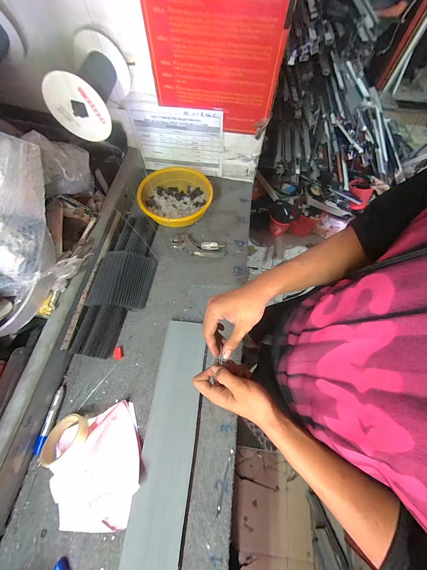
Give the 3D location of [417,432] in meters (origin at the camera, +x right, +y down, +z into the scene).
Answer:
(0.165, 0.120, 0.168)

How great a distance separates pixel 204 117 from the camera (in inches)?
24.49

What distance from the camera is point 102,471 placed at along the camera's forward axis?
1.339ft

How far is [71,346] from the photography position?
487 millimetres

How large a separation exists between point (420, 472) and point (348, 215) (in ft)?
5.722

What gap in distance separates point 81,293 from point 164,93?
597 mm

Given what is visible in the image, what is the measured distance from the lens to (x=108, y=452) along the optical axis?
0.420m

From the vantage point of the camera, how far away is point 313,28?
0.842 m

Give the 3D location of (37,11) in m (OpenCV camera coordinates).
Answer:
(-0.412, -0.640, 0.486)

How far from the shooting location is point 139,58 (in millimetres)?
537

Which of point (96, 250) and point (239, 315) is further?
point (96, 250)

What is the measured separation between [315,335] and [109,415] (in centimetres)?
44.8

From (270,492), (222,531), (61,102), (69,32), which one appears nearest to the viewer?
(222,531)

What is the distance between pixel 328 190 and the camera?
4.977 ft

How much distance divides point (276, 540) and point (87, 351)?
1.354 m

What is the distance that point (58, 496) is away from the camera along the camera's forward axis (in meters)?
0.377

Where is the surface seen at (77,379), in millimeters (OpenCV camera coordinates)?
(-321, 222, 489)

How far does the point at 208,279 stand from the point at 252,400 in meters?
0.359

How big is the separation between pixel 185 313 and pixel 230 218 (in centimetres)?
37.0

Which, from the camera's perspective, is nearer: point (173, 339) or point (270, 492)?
point (173, 339)

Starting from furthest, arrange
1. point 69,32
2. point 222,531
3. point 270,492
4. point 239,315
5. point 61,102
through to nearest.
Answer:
point 270,492
point 69,32
point 61,102
point 222,531
point 239,315

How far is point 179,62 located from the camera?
20.90 inches
